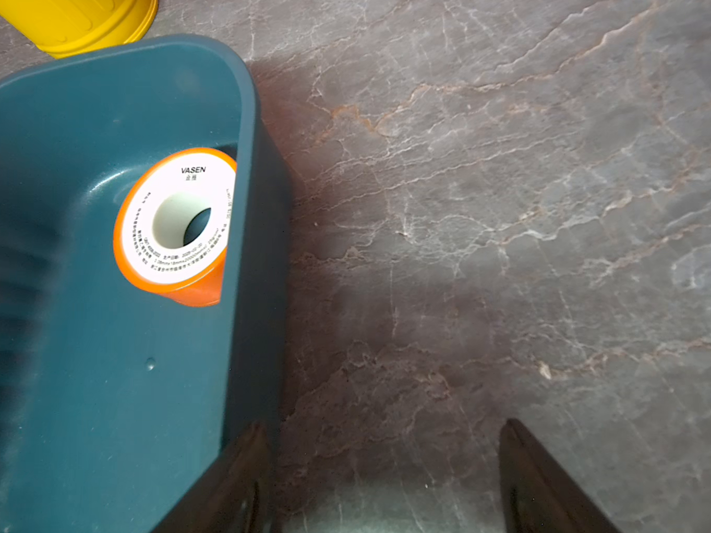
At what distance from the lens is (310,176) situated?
19.3cm

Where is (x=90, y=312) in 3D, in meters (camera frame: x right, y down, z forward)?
(-0.139, 0.022, 0.197)

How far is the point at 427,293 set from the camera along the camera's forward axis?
0.159 meters

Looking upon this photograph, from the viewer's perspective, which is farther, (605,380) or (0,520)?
(0,520)

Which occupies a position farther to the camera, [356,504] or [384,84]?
[384,84]

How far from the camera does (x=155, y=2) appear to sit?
10.62 inches

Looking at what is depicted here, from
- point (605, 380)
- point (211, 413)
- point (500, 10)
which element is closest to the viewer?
point (211, 413)

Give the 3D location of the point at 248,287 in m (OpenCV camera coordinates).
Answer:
(-0.035, 0.006, 0.119)

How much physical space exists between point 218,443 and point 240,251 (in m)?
0.050

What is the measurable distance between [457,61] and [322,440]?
194mm

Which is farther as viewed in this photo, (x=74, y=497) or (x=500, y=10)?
(x=500, y=10)

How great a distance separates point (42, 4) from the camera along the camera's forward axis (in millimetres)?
224

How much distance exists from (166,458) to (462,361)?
136mm

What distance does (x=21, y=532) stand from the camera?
0.568 feet

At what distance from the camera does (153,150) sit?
0.676 feet

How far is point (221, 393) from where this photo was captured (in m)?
0.101

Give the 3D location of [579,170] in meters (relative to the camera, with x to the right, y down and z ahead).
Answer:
(0.106, -0.043, 0.157)

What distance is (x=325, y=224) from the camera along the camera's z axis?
0.182 metres

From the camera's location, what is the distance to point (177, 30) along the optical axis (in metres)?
0.258

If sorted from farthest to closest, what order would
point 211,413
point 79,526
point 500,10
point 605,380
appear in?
point 500,10, point 79,526, point 605,380, point 211,413

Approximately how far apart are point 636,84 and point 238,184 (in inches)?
7.58

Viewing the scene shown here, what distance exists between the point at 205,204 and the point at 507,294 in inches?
6.14

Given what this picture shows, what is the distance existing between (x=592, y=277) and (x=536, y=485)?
0.102 m
